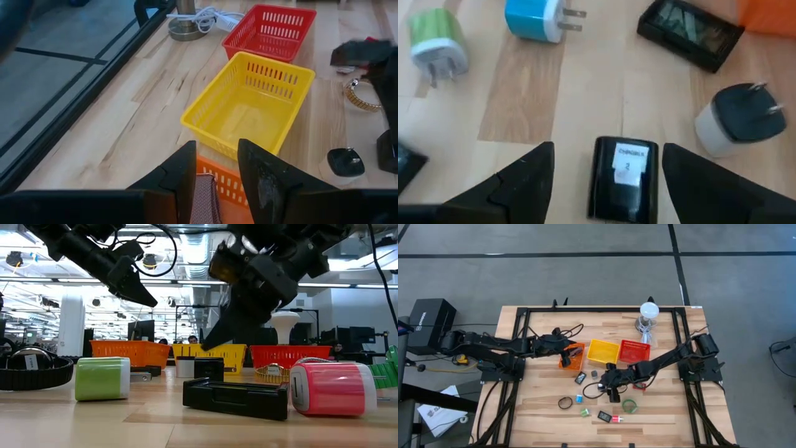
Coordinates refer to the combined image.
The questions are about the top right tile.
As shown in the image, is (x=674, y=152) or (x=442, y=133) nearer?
(x=674, y=152)

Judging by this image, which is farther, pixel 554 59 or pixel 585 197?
pixel 554 59

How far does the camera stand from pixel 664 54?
18.3 cm

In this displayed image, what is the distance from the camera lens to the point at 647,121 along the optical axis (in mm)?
164

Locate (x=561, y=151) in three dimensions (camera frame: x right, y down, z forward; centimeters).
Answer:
(-2.2, 2.4, 15.6)

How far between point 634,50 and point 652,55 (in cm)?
1.3

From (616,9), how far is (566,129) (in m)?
0.104

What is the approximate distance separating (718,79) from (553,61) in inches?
4.39

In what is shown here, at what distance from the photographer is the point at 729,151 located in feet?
0.464

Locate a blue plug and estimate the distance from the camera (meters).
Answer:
[536,15], 0.165 meters

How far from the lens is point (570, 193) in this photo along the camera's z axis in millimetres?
147

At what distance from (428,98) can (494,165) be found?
70 millimetres

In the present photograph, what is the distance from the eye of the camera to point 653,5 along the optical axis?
0.183 meters

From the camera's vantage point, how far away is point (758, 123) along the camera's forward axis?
0.410 ft

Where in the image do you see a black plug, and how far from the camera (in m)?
(624, 181), 0.121 m

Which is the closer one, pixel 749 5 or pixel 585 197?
pixel 585 197

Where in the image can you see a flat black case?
(689,30)

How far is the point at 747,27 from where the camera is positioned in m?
0.188

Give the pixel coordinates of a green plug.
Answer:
[437, 40]

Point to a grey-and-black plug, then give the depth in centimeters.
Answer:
(736, 119), 12.6 centimeters

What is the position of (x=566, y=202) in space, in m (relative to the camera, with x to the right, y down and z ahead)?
(-0.017, 0.050, 0.145)

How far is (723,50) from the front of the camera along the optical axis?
16.9cm
